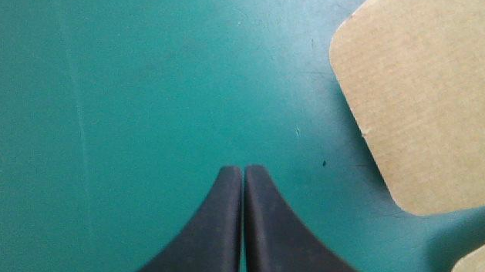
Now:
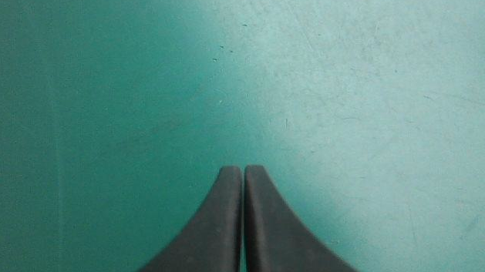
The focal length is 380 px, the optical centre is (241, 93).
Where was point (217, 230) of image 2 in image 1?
on the gripper
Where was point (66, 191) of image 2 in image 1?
[87, 119]
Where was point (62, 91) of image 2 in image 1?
[72, 17]
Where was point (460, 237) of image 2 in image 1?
out of view
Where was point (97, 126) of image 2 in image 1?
[112, 54]
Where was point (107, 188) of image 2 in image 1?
[127, 116]
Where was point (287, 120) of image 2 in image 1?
[313, 41]
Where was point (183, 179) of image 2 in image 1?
[204, 106]
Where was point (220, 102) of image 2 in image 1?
[239, 23]
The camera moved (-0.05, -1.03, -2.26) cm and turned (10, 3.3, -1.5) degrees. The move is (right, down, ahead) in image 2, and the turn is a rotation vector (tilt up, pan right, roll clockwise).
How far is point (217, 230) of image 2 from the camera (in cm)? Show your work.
Match in image 1: it moves with the camera, so can't triangulate
Depth by eye ≈ 8.0 cm
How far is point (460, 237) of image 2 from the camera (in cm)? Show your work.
Match in image 1: out of view, so can't triangulate
Depth by eye ≈ 27.6 cm
